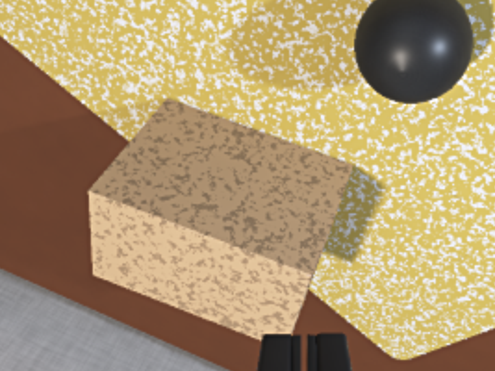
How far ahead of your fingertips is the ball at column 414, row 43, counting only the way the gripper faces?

18.4 centimetres

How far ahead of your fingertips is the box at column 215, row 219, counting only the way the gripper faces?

19.5 centimetres

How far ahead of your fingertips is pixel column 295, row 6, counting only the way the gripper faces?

25.7 centimetres

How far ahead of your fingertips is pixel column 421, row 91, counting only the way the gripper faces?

18.5 centimetres

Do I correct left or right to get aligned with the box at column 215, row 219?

left

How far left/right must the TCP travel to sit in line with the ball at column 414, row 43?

4.9 centimetres to the right

